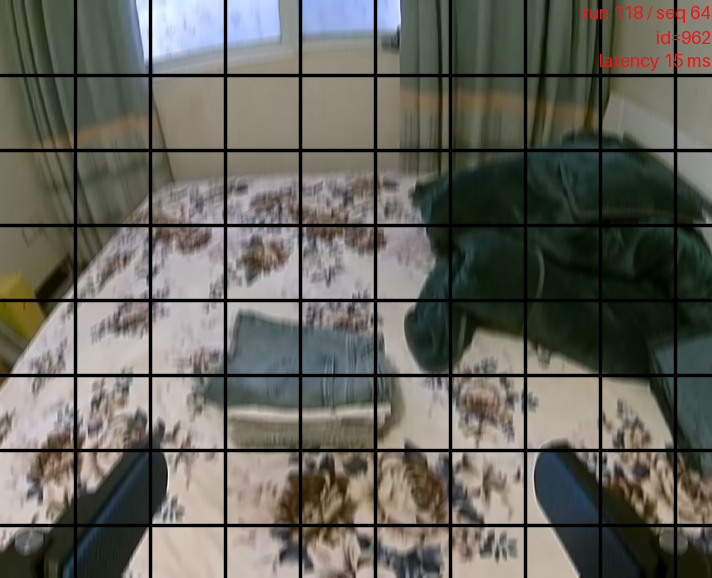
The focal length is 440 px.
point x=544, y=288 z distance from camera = 89.0 cm.
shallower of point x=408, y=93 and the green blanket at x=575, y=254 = The green blanket at x=575, y=254.
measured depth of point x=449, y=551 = 61.5 cm.
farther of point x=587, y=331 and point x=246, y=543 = Point x=587, y=331.
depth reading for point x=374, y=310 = 109.8 cm.
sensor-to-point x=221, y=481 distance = 72.4 cm.
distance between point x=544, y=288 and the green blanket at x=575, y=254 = 12.8 cm.
